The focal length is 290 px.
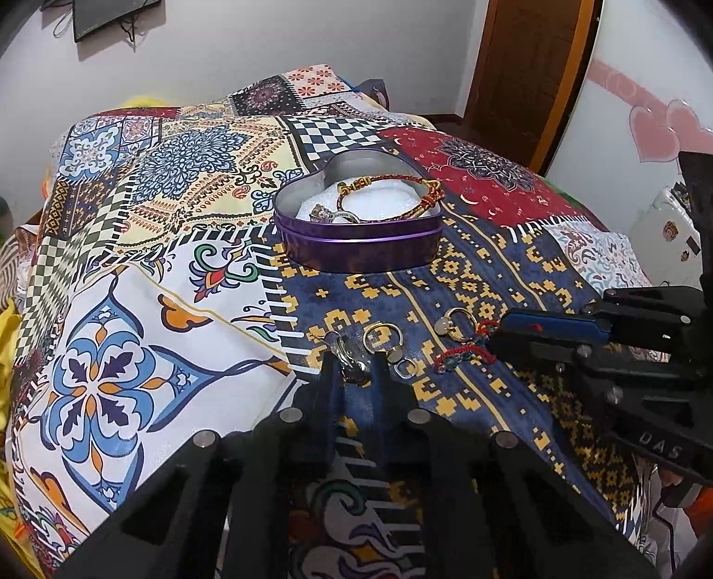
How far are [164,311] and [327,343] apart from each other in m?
0.089

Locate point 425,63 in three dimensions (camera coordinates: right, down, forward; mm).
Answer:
(440, -1446, 1354)

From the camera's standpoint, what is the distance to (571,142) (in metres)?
0.752

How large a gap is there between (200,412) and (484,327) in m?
0.137

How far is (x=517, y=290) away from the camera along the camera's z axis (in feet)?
0.497

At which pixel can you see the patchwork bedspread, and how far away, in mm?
[161, 288], 137 mm

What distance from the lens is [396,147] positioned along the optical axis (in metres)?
0.259

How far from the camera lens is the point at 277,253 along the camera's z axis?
0.578ft

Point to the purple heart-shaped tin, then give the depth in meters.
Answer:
(361, 251), 0.151 meters

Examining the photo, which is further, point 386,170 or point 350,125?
point 350,125

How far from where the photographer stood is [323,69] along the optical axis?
57.6 centimetres

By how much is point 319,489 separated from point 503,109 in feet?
6.866

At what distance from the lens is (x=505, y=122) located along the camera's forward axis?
4.808 feet

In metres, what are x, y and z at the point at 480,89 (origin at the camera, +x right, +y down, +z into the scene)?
(0.871, -1.408, 1.493)

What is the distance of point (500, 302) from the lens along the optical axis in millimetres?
147

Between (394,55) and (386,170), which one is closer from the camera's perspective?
(386,170)

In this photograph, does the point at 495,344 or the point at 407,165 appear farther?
the point at 407,165

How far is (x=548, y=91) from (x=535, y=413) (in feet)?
6.142

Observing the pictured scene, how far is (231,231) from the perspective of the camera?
18.1 centimetres
